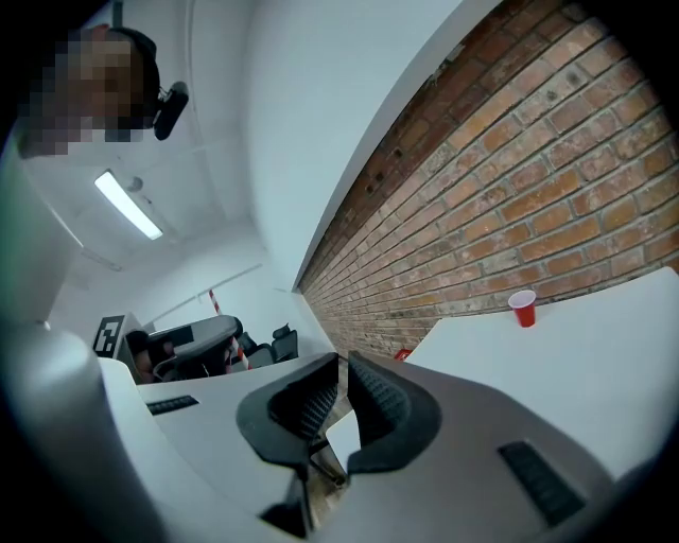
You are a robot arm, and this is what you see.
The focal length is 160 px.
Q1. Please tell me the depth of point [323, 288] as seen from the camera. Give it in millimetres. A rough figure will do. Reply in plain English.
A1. Close to 1745 millimeters.

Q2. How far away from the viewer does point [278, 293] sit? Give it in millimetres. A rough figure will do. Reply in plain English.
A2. Around 2745 millimeters.

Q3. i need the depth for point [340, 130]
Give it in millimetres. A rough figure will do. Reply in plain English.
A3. It's roughly 453 millimeters from the lens.

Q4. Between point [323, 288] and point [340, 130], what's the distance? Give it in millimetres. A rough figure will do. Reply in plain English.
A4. approx 1472 millimeters

